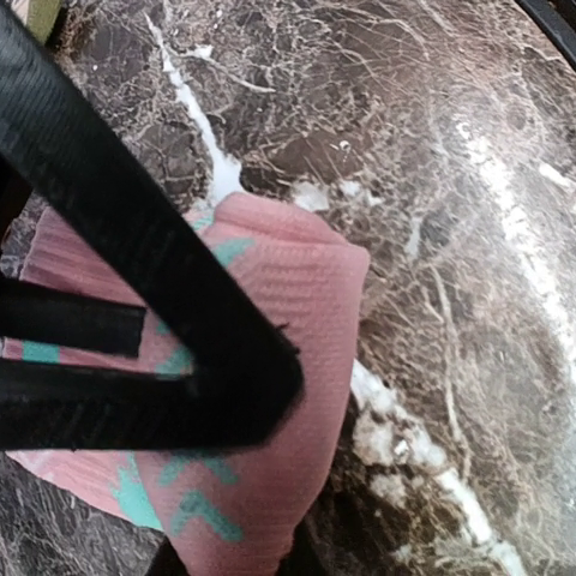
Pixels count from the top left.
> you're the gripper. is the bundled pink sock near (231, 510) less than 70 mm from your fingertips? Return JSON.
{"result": true}
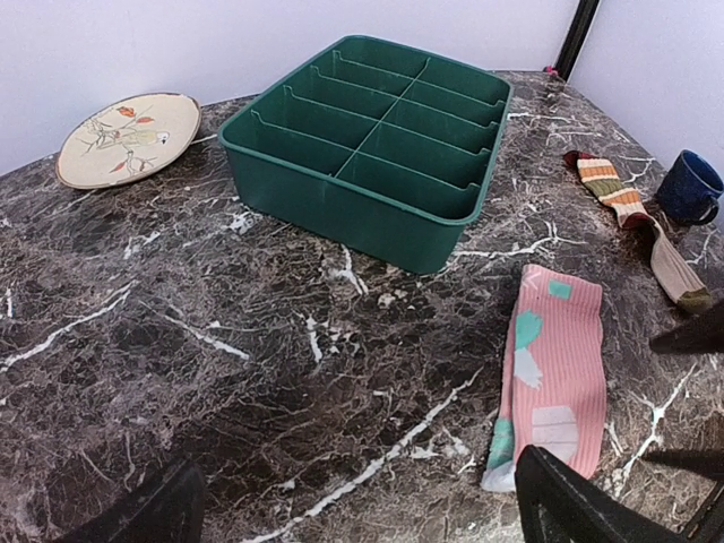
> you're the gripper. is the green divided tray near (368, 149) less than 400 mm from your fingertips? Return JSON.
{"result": true}
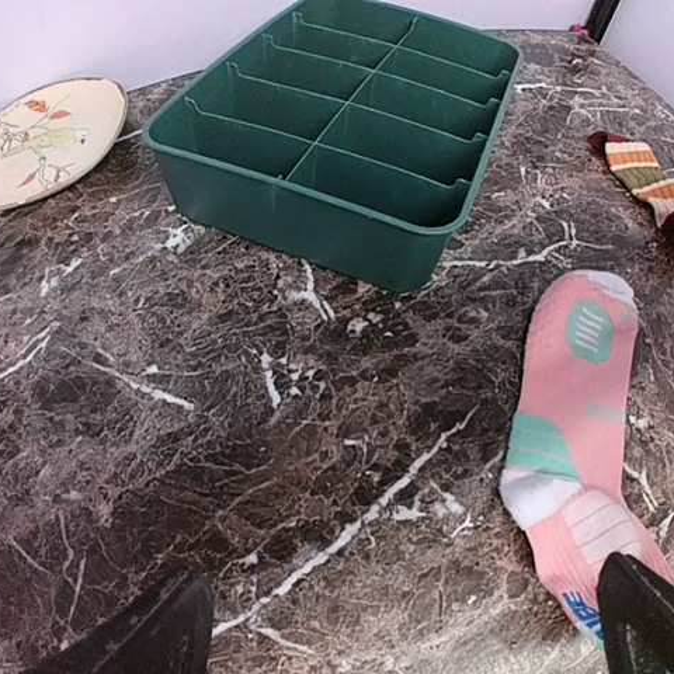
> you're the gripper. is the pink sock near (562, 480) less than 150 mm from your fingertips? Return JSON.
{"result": false}
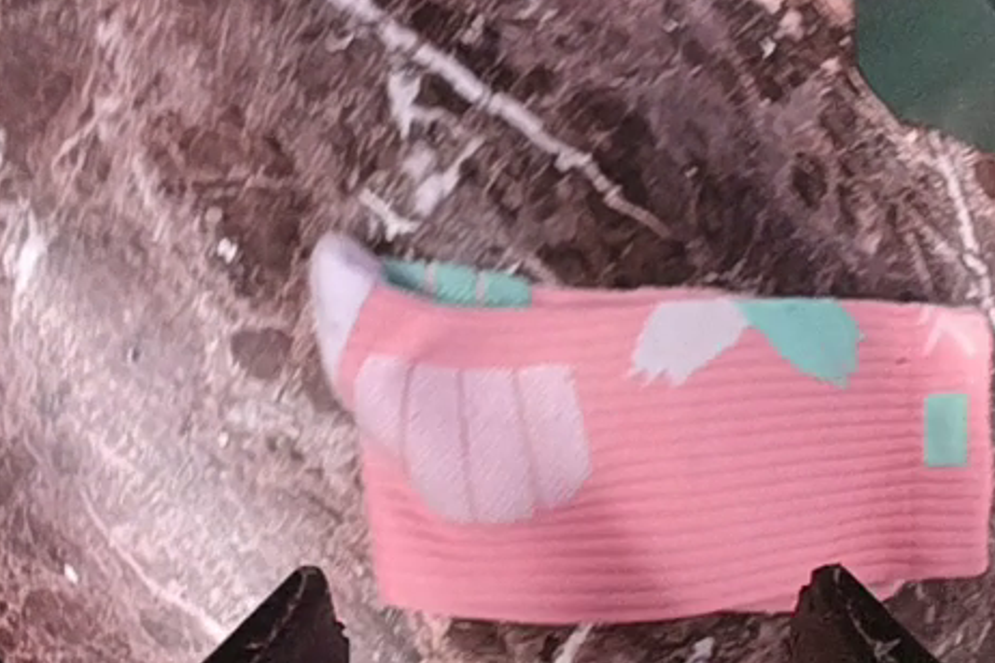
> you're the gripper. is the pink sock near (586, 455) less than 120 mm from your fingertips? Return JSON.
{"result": true}
